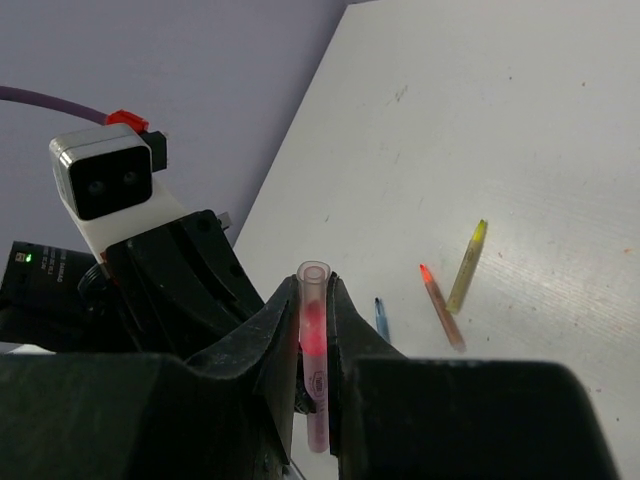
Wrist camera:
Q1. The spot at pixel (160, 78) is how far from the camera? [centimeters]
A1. 64.2 cm

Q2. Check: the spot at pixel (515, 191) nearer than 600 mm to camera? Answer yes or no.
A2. yes

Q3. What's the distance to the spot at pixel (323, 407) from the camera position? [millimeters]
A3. 179 mm

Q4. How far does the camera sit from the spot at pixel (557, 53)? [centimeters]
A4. 43.0 cm

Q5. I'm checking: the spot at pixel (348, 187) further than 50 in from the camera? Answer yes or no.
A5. no

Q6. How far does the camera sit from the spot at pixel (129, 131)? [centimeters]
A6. 21.0 cm

